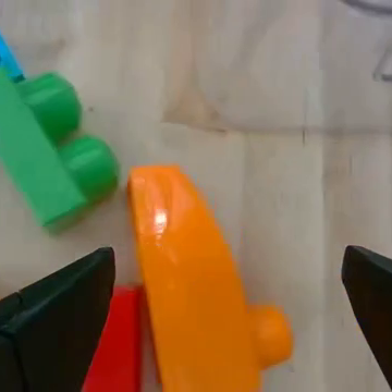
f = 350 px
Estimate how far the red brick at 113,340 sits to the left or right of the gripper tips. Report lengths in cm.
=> About 4 centimeters to the left, I think.
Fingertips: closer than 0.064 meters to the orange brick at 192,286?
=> yep
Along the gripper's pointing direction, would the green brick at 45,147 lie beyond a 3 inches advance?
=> nope
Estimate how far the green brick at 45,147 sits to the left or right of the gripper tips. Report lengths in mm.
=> Around 68 millimeters to the left.
